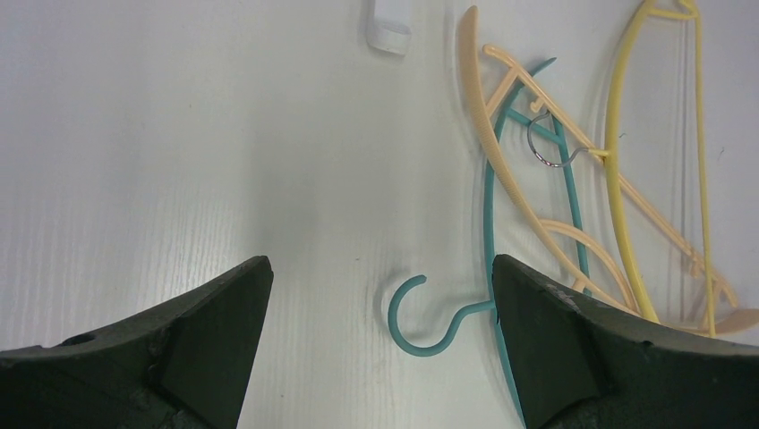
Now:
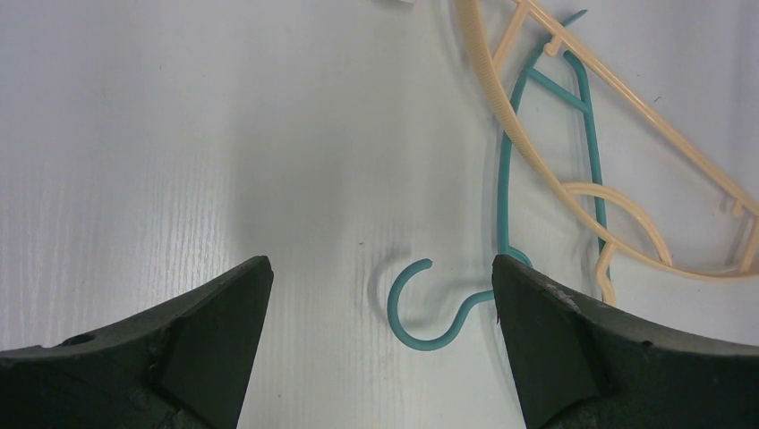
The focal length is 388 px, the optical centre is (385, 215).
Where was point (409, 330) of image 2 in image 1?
[406, 337]
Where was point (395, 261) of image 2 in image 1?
[394, 279]
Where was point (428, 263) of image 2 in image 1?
[423, 278]
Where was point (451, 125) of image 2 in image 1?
[442, 158]
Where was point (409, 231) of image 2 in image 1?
[406, 252]
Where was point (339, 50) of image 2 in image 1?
[345, 96]
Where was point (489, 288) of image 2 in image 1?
[480, 300]
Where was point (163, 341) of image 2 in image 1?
on the gripper
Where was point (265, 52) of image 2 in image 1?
[282, 98]
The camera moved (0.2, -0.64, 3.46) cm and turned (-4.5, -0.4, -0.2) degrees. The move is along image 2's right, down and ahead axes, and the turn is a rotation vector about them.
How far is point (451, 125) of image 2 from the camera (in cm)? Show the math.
Same point in image 1: (442, 158)
Lens distortion: small
With the camera's turn undone = (442, 158) rotated by (4.5, 0.4, 0.2) degrees = (446, 127)
Shift in x = 446 - 451 = -5 px, too small to triangulate
Depth by eye ≈ 26.7 cm
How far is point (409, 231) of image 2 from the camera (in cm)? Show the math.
Same point in image 1: (406, 252)
Lens distortion: small
With the camera's turn undone = (406, 252) rotated by (4.5, 0.4, 0.2) degrees = (409, 222)
Shift in y = 222 - 231 = -9 px, too small to triangulate
Depth by eye ≈ 26.0 cm
